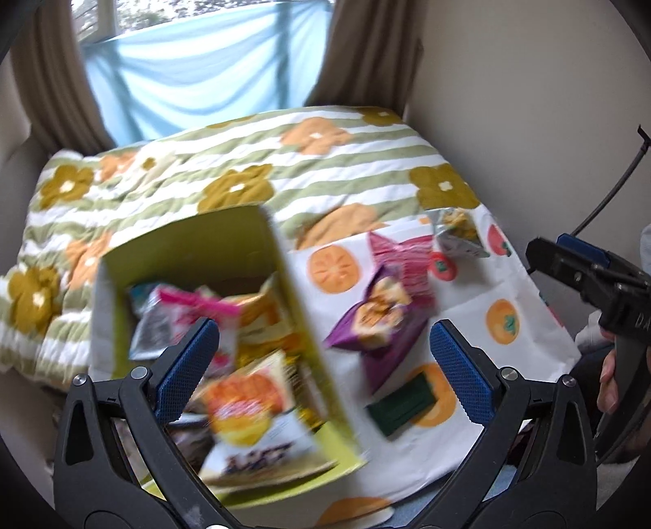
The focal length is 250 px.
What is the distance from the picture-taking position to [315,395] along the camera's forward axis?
233 millimetres

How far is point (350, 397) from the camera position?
0.276m

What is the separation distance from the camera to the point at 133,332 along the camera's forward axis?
0.260 meters

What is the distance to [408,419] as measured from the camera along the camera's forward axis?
255mm

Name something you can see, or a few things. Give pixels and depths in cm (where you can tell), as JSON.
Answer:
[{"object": "dark green bar", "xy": [401, 407], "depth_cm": 26.6}, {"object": "purple packet", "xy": [379, 326], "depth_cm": 26.9}, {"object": "pink packet", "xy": [407, 256], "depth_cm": 34.3}, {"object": "blue cloth", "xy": [204, 81], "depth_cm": 93.7}, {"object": "beige wall", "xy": [529, 102]}, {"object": "green open box", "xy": [228, 244], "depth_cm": 31.8}]

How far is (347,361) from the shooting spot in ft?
0.998

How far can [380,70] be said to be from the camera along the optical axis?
3.466 feet

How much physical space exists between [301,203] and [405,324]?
1.797ft

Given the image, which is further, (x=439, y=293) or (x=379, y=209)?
(x=379, y=209)

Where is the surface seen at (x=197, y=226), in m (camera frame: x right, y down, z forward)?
(-0.162, -0.031, 0.287)

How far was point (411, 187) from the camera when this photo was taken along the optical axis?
2.725 ft

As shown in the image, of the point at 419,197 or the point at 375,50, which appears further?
the point at 375,50

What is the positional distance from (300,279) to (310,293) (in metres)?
0.030

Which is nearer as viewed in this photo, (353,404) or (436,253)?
(353,404)

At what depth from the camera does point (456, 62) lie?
0.743 m

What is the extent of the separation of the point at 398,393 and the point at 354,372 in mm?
67

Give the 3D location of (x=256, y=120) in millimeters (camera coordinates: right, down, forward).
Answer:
(-317, -600, 1009)

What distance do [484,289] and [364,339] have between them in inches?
11.37
